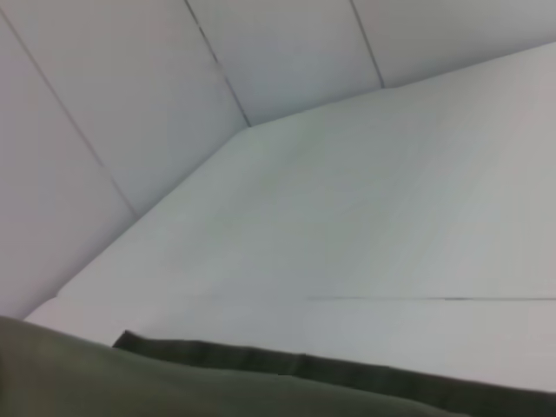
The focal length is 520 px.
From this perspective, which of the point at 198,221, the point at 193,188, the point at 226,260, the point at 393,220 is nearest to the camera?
the point at 393,220

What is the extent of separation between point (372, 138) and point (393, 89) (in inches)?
8.89

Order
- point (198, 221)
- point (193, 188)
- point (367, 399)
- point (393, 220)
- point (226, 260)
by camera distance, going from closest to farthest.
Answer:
point (367, 399) → point (393, 220) → point (226, 260) → point (198, 221) → point (193, 188)

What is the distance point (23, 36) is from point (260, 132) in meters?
0.511

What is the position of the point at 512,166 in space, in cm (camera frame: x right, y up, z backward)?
(24.3, 4.7, -56.3)

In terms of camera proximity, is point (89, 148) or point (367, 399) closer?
point (367, 399)

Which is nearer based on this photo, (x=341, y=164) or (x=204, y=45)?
(x=341, y=164)

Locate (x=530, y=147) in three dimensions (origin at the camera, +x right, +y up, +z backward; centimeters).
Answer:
(27.0, 6.9, -57.9)

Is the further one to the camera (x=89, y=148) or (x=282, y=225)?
(x=89, y=148)

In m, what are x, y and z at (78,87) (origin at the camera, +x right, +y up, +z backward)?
(-0.380, 0.230, -0.989)

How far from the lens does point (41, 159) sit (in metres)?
0.931

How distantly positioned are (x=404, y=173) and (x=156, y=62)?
67.7cm

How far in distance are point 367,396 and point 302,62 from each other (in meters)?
0.865

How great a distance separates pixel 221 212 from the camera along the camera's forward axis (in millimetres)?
880

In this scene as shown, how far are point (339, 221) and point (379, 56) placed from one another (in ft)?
1.611

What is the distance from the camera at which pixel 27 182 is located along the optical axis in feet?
2.989

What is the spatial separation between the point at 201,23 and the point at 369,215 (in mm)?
787

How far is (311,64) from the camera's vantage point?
3.612 feet

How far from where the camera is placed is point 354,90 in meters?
1.080

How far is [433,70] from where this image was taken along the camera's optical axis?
3.141 ft

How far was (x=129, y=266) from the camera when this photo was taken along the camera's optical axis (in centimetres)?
86.5

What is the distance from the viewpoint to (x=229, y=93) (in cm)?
128.7

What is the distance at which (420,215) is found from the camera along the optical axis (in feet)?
1.841
